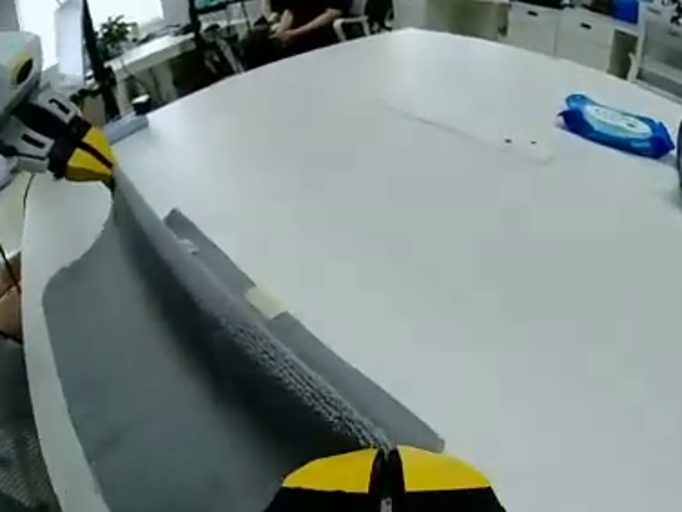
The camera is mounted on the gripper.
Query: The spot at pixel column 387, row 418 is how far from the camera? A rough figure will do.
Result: 21 centimeters
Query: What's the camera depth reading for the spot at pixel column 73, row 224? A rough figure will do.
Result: 44 centimeters
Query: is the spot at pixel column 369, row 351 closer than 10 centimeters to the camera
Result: no
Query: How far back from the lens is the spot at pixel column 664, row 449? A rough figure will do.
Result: 15 centimeters
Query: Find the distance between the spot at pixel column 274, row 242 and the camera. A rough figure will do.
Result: 34 centimeters
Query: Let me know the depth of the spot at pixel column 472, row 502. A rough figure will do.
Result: 7 centimeters
